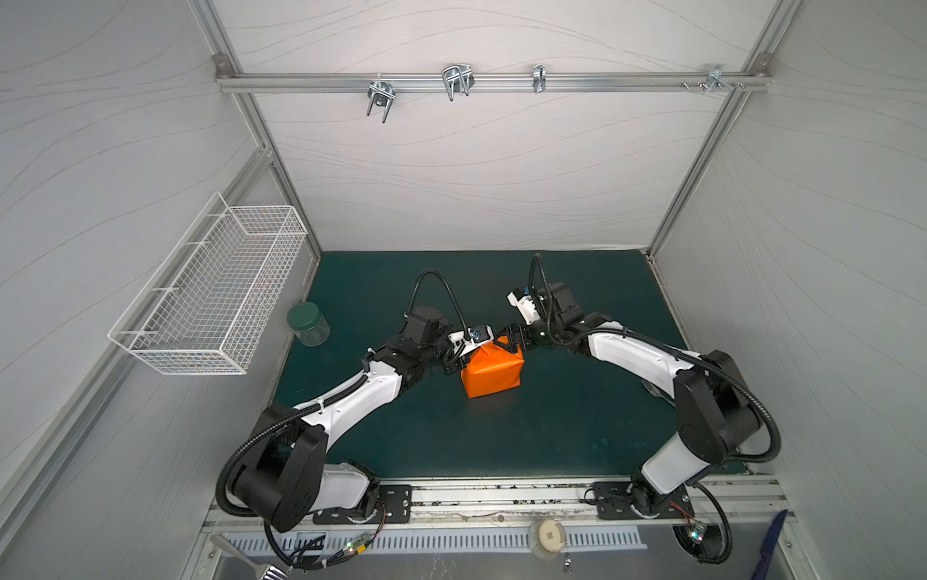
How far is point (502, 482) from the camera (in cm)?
78.4
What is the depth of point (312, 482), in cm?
43.9
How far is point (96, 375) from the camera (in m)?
0.517
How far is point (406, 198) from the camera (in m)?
1.103
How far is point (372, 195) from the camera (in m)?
1.091
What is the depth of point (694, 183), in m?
1.047
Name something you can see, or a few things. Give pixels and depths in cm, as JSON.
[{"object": "blue handled tool", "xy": [770, 541], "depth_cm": 71.2}, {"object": "aluminium crossbar rail", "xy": [737, 82], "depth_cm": 81.6}, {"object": "white vented cable duct", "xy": [237, 544], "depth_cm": 70.8}, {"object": "metal bracket with bolts", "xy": [716, 79], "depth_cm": 78.6}, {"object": "green lidded glass jar", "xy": [312, 328], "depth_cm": 94.0}, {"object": "white wire basket", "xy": [208, 306], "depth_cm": 70.0}]
